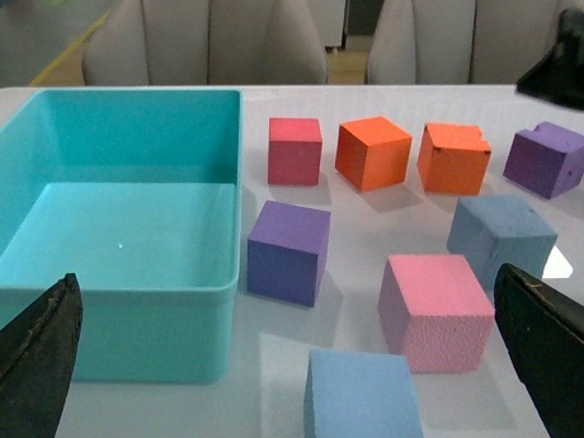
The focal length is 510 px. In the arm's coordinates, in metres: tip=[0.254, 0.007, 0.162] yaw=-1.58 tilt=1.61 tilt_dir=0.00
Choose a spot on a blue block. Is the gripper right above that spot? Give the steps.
Blue block: pixel (362, 415)
Spot straight below the gripper: below the image
Gap right in the image ~ 0.071 m
Gap up in the image ~ 0.100 m
Image right, in the arm's axes = (cos(yaw), sin(yaw)) = (cos(-1.58), sin(-1.58)) = (-0.009, -1.000)
Image up, in the arm's axes = (-sin(yaw), cos(yaw)) = (1.000, -0.009)
Move = gap right * image right + gap up * image up = 0.071 * (-0.009, -1.000) + 0.100 * (1.000, -0.009) = (0.099, -0.072) m
New position = tip + move = (0.254, 0.007) + (0.099, -0.072) = (0.353, -0.065) m
Distance to move = sqrt(0.099**2 + (-0.072)**2) = 0.122 m
Lined up (within 0.02 m)? 0.122 >= 0.02, so no
